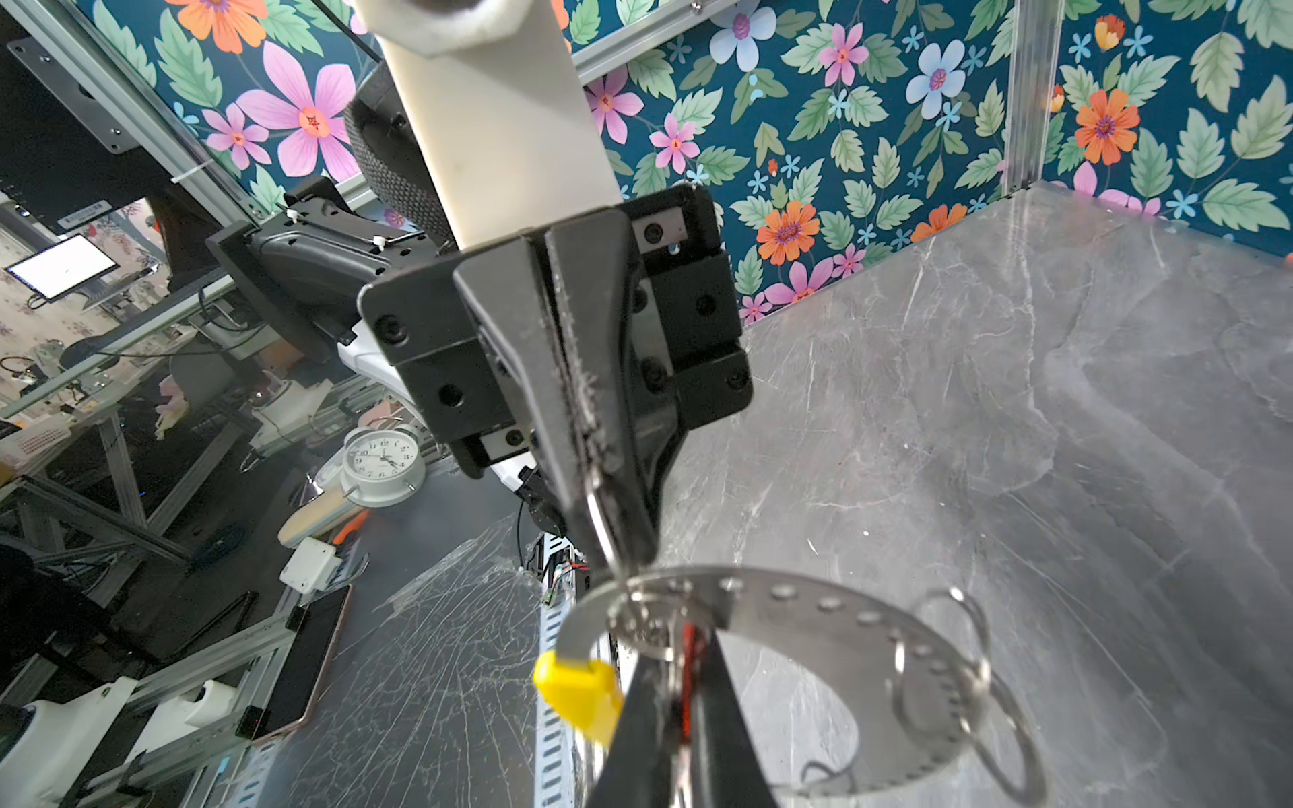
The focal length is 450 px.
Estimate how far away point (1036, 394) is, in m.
0.460
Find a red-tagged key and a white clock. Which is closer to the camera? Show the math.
Red-tagged key: at (689, 650), depth ≈ 7.7 cm
White clock: at (381, 465), depth ≈ 71.2 cm
Depths: 7.7 < 71.2
Closer to the camera: red-tagged key
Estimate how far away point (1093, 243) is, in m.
0.570
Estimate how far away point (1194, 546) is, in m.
0.334
